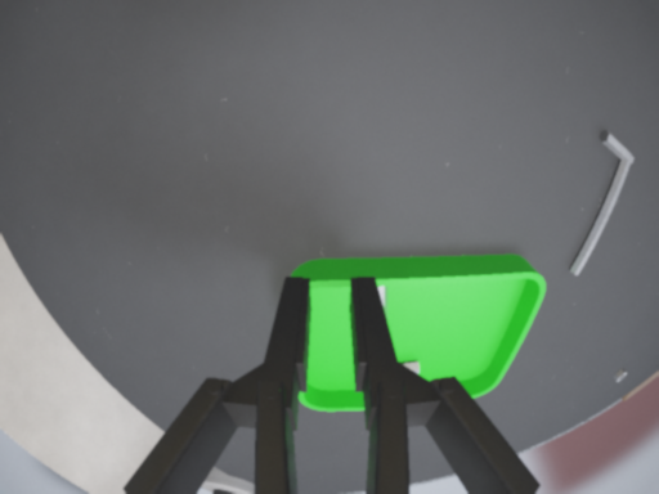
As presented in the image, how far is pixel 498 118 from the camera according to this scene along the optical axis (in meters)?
0.10

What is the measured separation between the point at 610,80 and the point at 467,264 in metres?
0.13

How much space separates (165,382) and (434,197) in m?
0.23

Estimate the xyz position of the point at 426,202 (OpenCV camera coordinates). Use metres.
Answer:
(0.042, -0.019, 0.119)

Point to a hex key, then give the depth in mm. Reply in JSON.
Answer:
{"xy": [606, 201], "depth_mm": 110}

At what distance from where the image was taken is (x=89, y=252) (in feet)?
0.44

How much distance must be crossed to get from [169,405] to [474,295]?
263mm

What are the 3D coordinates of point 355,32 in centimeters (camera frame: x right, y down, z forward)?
(1.0, -7.9, 8.7)

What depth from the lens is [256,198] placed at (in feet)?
0.39

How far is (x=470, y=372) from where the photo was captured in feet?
0.57

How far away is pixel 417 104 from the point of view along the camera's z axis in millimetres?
100

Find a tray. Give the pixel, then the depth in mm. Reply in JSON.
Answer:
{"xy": [422, 319], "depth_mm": 147}

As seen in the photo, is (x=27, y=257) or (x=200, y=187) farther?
(x=27, y=257)

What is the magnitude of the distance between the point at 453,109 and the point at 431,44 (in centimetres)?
2.8

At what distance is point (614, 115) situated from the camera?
0.09 m

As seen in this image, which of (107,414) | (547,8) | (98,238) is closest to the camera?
(547,8)

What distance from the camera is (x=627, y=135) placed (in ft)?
0.31

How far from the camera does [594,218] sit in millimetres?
119

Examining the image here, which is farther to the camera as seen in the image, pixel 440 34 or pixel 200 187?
pixel 200 187
